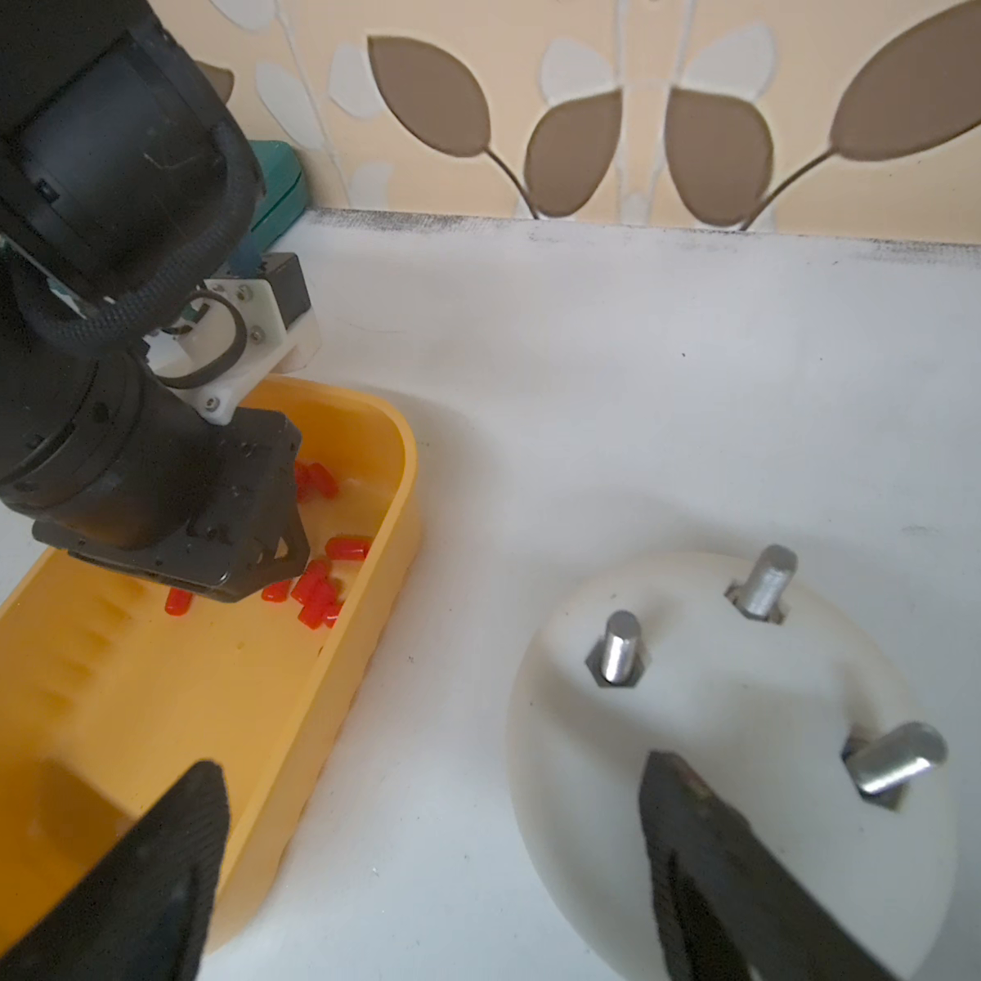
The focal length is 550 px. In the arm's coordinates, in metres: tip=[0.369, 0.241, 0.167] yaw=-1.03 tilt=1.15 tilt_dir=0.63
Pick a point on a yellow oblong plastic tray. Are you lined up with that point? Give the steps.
Yellow oblong plastic tray: at (94, 692)
Spot straight below the gripper: (508, 883)
Error right in the picture ≈ -0.217 m
Error up in the picture ≈ 0.080 m
Picture right, in the arm's axes = (cos(yaw), sin(yaw)) = (cos(-1.03), sin(-1.03)) = (0.515, -0.857)
Picture up, in the arm's axes = (-sin(yaw), cos(yaw)) = (0.857, 0.515)
Move = error right × picture right + error up × picture up = -0.217 × (0.515, -0.857) + 0.080 × (0.857, 0.515) = (-0.043, 0.227) m
Goal = tip + move = (0.369, 0.241) + (-0.043, 0.227) = (0.326, 0.468) m
Distance to move = √((-0.043)² + 0.227²) = 0.231 m
Lined up (within 0.02 m)? 0.231 ≥ 0.02, so no
